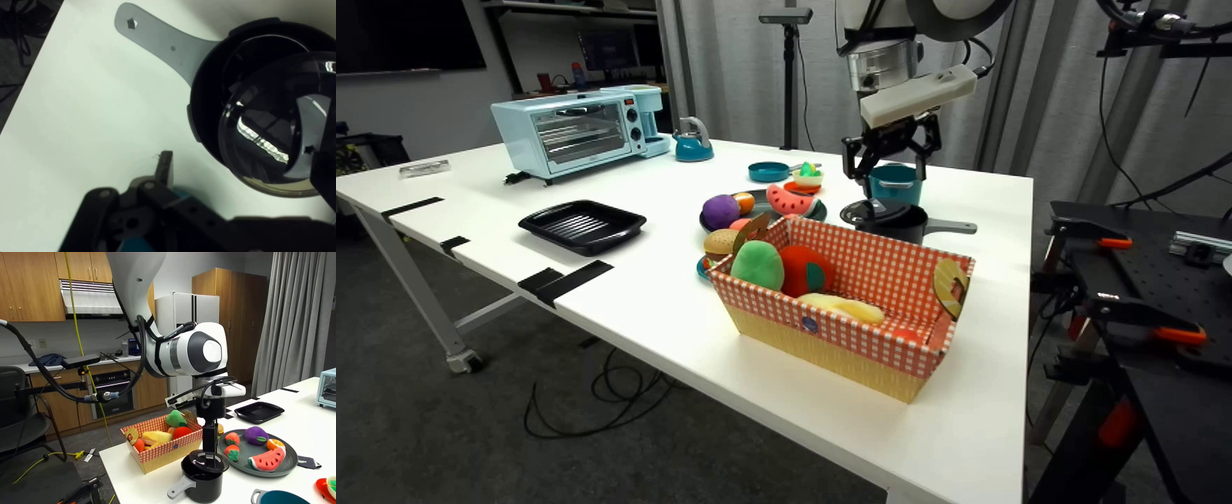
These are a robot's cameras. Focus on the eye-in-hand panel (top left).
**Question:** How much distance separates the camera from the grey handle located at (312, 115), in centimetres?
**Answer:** 14.8 cm

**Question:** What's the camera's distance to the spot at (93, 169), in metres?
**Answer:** 0.366 m

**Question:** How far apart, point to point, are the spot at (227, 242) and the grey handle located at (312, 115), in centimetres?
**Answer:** 11.1 cm

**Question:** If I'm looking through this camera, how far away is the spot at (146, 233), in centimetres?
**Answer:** 11.8 cm

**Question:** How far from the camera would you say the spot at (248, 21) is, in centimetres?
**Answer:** 23.3 cm

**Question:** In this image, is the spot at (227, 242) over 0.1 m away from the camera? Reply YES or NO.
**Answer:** NO

